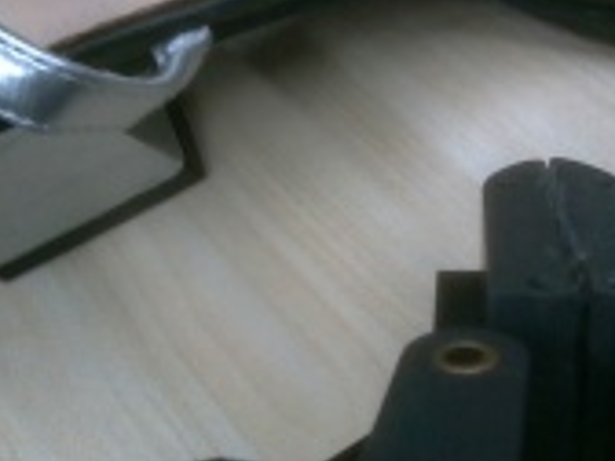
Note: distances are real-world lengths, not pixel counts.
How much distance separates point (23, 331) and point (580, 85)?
0.374 ft

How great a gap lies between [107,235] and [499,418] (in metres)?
0.116

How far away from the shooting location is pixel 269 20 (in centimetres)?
13.9

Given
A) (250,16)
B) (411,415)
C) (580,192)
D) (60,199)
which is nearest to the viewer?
(411,415)

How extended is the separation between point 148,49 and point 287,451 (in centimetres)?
6.9

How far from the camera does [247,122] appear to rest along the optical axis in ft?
0.540

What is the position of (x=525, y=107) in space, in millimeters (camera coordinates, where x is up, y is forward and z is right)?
(23, 146, 41)

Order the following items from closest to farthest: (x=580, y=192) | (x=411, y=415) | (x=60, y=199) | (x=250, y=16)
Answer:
(x=411, y=415), (x=580, y=192), (x=250, y=16), (x=60, y=199)

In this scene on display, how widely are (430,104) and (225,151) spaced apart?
4.2cm

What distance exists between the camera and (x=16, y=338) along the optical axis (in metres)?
0.163

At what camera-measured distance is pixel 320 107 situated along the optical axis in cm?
16.0

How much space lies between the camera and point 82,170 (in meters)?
0.154

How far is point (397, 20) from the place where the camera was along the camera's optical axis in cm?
16.2

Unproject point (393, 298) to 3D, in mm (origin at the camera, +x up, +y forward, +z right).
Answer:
(-12, 141, 16)

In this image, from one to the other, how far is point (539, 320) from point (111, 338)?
9.9 centimetres

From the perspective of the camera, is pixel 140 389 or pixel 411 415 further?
pixel 140 389

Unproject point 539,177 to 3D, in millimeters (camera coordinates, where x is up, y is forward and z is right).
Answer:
(7, 107, 32)

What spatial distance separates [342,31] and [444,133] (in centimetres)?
3.4

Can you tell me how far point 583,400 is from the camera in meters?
0.076

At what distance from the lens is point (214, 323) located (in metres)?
0.151

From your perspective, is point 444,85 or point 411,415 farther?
point 444,85

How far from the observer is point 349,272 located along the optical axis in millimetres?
146

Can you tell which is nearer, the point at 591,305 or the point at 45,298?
the point at 591,305
